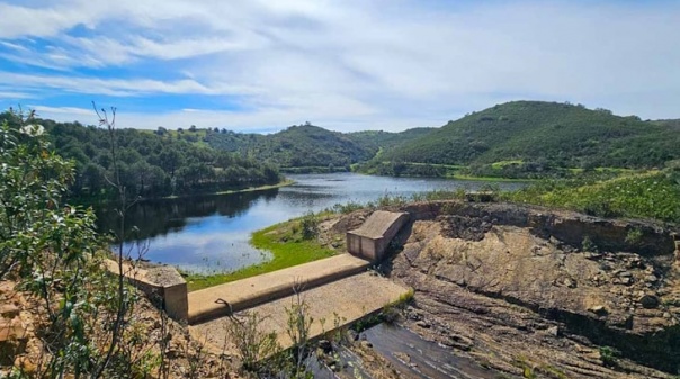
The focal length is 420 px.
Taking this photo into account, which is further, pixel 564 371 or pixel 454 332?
pixel 454 332

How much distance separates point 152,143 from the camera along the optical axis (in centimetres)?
7894

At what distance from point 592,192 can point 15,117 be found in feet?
96.3

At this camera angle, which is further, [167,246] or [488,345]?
[167,246]

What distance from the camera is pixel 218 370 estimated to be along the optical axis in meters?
11.3

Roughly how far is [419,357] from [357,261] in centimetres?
931

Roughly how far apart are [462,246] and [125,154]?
6217 centimetres

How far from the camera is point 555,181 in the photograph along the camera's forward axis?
1316 inches

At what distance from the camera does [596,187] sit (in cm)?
2861

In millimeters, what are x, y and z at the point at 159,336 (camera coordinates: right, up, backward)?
(-5079, -4146, -11719)

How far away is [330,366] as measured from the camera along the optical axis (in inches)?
611

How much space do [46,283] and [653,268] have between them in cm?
2239

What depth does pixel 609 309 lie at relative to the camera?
17219 millimetres

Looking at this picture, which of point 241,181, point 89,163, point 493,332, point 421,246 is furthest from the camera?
point 241,181

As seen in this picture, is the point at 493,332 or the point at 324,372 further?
the point at 493,332

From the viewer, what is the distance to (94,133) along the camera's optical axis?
73.0m

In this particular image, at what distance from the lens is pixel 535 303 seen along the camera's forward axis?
18875 millimetres

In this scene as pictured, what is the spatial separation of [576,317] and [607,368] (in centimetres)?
247

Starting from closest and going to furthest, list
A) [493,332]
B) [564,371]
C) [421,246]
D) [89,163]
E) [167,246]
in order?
[564,371] < [493,332] < [421,246] < [167,246] < [89,163]

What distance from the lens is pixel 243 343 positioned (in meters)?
11.4

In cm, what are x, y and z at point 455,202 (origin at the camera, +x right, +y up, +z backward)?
(748, -88, -2703)

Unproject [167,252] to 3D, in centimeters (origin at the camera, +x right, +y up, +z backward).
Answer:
(-1372, -500, -3309)

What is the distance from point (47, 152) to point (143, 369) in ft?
8.94
